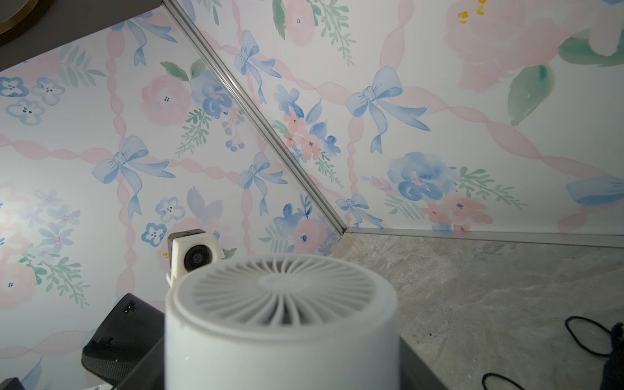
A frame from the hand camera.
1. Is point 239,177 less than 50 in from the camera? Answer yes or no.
Yes
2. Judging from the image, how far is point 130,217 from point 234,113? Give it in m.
About 0.449 m
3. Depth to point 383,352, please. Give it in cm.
About 6.8 cm
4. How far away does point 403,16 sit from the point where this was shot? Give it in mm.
About 409 mm
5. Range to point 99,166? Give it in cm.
About 59.2 cm
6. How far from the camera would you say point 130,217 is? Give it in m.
About 0.625 m
